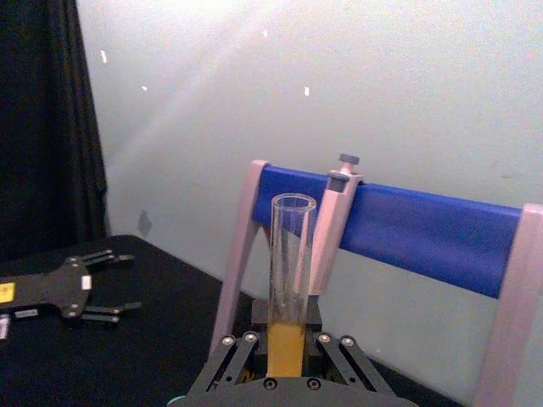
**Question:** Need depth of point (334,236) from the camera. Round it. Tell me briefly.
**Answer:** Approximately 0.31 metres.

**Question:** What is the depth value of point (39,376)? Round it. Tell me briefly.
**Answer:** Estimated at 0.41 metres.

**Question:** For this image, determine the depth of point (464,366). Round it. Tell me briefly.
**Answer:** Depth: 0.39 metres.

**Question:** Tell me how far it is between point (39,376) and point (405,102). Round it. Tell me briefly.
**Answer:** Looks like 0.55 metres.

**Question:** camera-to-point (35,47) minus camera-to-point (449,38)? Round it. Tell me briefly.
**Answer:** By about 0.47 metres.

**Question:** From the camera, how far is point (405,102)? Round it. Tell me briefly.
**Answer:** About 0.38 metres from the camera.

